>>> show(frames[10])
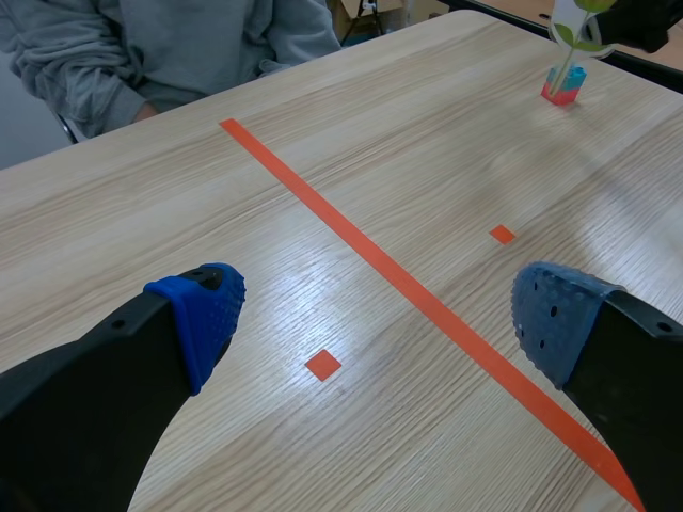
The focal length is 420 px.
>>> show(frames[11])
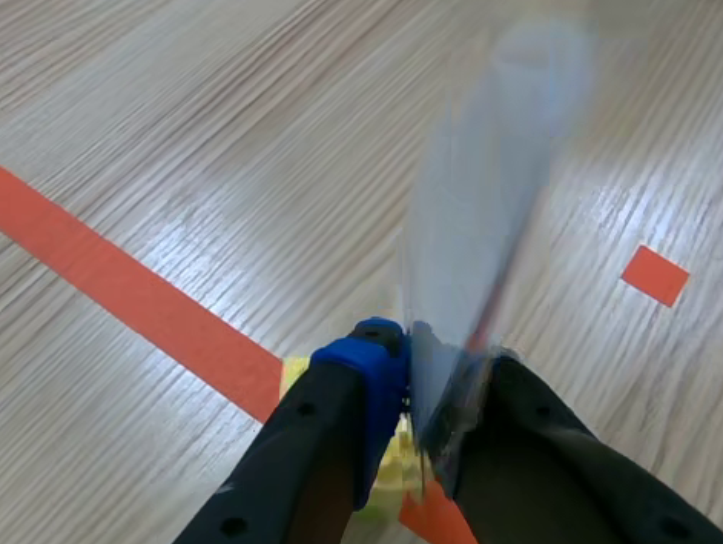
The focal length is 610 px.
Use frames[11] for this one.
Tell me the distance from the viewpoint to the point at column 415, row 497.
Roughly 16.8 centimeters.
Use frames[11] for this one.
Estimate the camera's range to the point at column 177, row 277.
About 20.6 centimeters.
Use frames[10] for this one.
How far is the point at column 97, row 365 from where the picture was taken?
Maybe 7.1 centimeters.
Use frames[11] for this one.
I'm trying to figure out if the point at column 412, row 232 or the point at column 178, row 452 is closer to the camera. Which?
The point at column 178, row 452 is nearer.
